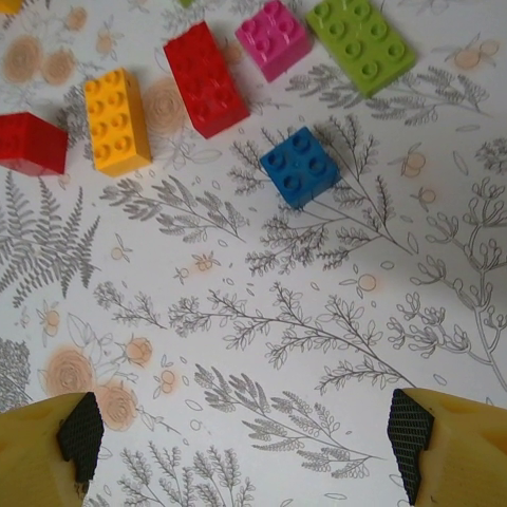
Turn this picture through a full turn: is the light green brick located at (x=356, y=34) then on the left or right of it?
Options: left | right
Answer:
right
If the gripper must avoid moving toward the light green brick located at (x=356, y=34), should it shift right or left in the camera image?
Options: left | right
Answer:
left
